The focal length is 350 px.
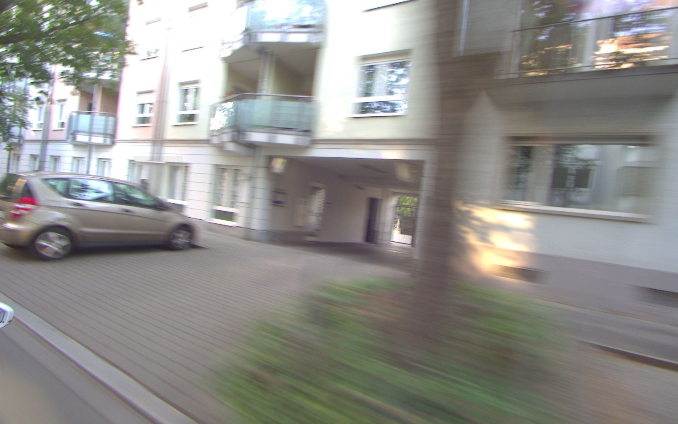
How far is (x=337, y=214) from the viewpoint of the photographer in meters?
15.4

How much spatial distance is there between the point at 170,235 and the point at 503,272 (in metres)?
7.54

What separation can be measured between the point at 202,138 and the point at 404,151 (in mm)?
7935

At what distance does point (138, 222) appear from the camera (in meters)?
7.53

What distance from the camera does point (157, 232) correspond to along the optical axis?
7931mm

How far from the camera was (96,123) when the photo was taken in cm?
1601

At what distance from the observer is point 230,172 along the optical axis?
12.2m

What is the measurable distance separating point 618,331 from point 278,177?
382 inches

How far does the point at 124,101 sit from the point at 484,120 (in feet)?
59.3

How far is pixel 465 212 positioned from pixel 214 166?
1176cm

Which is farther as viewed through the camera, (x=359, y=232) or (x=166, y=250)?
(x=359, y=232)

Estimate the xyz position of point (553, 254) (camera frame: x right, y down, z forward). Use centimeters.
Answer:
(424, 63, 693)

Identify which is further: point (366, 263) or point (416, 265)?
point (366, 263)

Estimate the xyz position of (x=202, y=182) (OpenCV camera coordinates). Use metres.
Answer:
(-5.03, -1.36, 12.68)

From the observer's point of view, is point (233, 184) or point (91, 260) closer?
point (91, 260)

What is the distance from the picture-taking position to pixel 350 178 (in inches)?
610

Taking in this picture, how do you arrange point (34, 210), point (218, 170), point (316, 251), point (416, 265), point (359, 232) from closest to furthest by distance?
point (416, 265), point (34, 210), point (316, 251), point (218, 170), point (359, 232)

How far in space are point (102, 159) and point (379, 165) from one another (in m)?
14.2

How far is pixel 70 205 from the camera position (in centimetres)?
651

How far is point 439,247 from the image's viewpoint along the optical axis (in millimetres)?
2129

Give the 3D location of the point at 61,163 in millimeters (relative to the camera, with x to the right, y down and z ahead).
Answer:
(-15262, -3040, 19044)

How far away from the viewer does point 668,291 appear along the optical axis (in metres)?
6.03

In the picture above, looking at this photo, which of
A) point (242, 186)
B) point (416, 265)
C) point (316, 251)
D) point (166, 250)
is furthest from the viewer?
point (242, 186)
